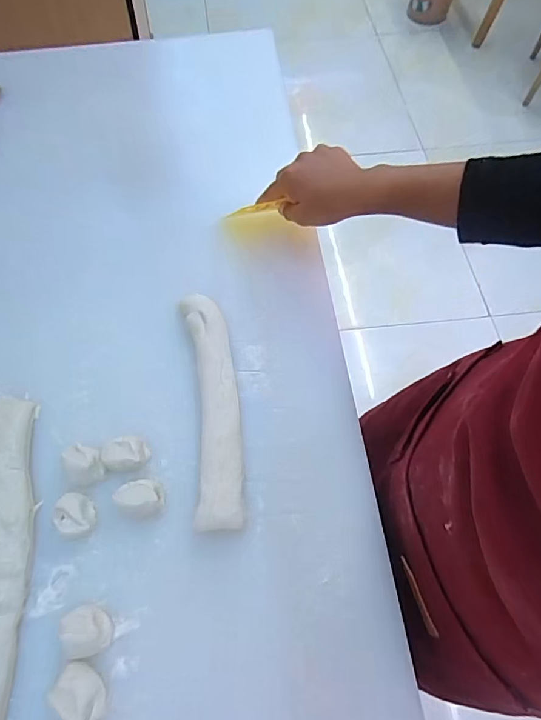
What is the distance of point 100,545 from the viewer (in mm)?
383

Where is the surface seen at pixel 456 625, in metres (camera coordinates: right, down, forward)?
(0.143, 0.207, 0.345)

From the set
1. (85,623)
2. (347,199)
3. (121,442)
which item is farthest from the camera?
(347,199)

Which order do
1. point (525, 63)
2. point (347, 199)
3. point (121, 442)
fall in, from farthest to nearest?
1. point (525, 63)
2. point (347, 199)
3. point (121, 442)

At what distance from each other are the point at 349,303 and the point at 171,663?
117.7cm

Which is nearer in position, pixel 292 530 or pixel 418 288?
pixel 292 530

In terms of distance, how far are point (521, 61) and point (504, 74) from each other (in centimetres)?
8.2

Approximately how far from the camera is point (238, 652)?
0.359 m

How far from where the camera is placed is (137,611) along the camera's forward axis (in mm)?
363

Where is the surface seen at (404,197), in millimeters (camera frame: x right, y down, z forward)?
(124, -152, 436)

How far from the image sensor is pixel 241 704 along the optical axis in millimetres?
340

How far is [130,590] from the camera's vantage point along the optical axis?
37.0cm

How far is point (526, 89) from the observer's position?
199.9 cm

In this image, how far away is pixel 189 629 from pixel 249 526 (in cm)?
9.8

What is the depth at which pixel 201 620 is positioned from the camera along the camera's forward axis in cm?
36.6

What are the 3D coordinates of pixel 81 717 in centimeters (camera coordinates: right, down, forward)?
(-14.4, 27.3, 31.2)

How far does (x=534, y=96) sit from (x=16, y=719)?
8.240ft

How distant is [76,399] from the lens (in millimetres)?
444

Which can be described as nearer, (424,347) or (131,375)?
(131,375)

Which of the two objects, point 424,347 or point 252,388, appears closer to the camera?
point 252,388

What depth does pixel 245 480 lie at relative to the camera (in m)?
0.414

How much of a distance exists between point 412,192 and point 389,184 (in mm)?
23

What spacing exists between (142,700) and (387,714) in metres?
0.194
